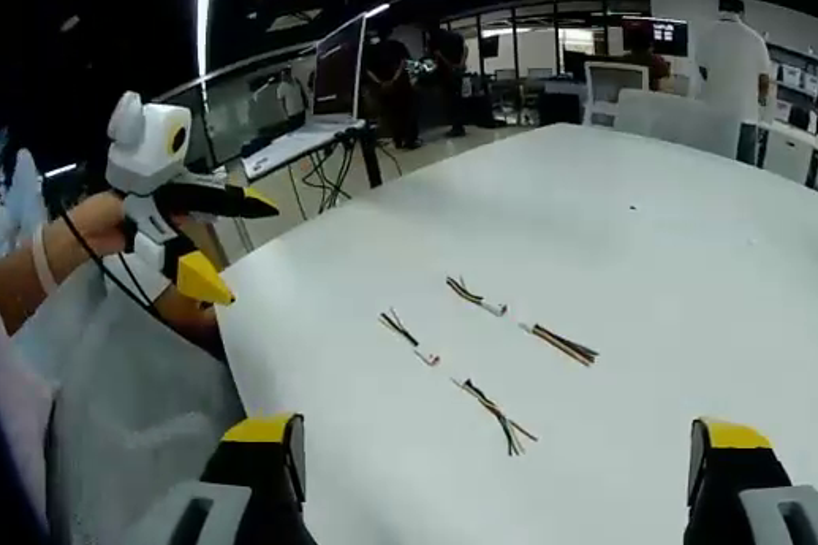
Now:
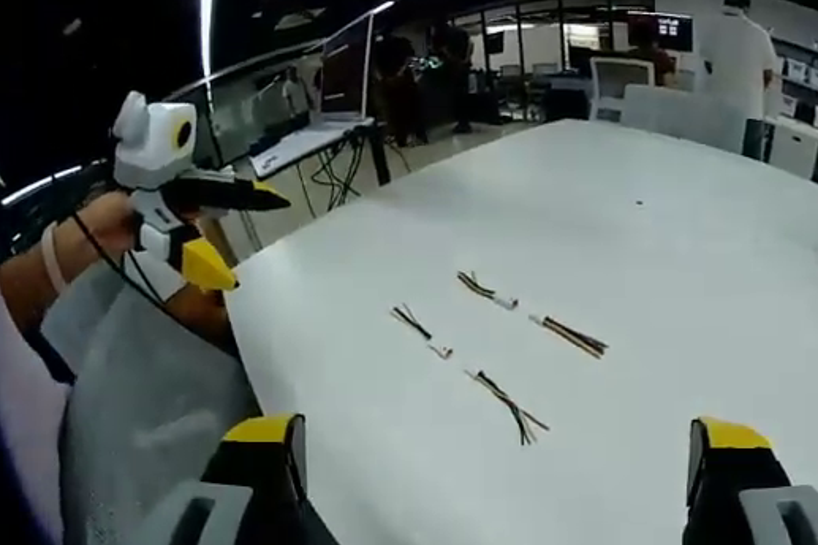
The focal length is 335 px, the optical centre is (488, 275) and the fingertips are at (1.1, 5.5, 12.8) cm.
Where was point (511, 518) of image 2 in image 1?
[500, 529]
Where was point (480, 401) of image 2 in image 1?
[467, 410]
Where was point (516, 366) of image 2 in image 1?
[504, 375]
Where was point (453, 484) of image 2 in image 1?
[440, 494]
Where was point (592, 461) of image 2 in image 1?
[582, 472]
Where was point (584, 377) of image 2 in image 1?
[574, 386]
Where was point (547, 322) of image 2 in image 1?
[536, 330]
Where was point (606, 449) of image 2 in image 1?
[596, 459]
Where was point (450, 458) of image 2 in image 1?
[436, 468]
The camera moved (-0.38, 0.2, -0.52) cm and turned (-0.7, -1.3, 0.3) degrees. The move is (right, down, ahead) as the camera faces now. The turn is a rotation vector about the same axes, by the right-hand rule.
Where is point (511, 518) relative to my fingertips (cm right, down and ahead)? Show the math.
In image 1: (500, 529)
Lens distortion: too large to triangulate
Depth by eye: about 17.7 cm
Right of the camera: about 1.6 cm
Down from the camera: about 15.9 cm
Offset = (right, down, depth) - fingertips = (1.6, 15.9, 17.7) - (1.1, 5.5, 12.8) = (0.5, 10.4, 4.9) cm
Is that point where the fingertips would close? no
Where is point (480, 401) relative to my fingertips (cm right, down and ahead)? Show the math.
In image 1: (467, 410)
Lens distortion: small
Corrected for the turn = (467, 410) rotated by (0.7, 1.3, -0.3) degrees = (475, 405)
Parallax in x = 475 - 480 = -5 px, too small to triangulate
Depth by eye: about 25.9 cm
Right of the camera: about -0.6 cm
Down from the camera: about 10.2 cm
Offset = (right, down, depth) - fingertips = (-0.6, 10.2, 25.9) - (1.1, 5.5, 12.8) = (-1.7, 4.7, 13.1) cm
Is that point where the fingertips would close? no
